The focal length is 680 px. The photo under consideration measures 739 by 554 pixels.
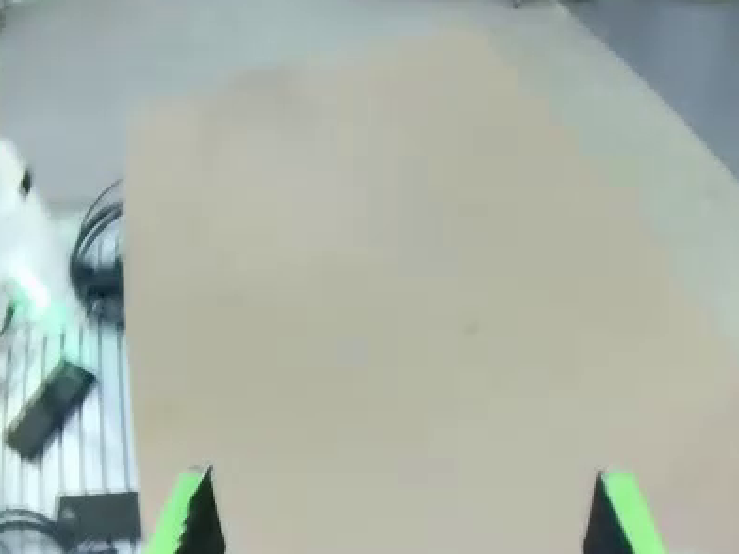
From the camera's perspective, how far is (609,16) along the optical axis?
2.84m

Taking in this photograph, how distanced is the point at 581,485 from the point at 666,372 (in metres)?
0.15

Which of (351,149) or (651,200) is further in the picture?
(651,200)

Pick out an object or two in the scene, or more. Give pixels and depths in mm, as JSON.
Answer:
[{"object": "table", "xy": [426, 296], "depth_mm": 717}]

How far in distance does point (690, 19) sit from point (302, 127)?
266.4 centimetres

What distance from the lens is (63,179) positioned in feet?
7.78

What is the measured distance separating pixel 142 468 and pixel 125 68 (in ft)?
8.82

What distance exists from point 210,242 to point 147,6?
3069mm

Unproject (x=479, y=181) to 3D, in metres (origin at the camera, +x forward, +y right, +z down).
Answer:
(0.827, 0.135, -0.117)

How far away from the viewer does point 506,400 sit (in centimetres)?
62.4

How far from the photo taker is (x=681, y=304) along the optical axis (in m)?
0.67

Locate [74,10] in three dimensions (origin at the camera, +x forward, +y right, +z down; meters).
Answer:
(3.474, -1.692, -1.539)

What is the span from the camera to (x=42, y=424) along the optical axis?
31.92 inches

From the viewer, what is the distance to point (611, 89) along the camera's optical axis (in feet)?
8.07

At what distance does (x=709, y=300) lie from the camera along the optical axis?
1.77 m

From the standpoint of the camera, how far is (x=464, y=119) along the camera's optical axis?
914 millimetres

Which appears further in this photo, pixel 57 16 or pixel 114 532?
pixel 57 16

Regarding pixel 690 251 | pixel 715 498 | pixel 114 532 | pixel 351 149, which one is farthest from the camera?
pixel 690 251
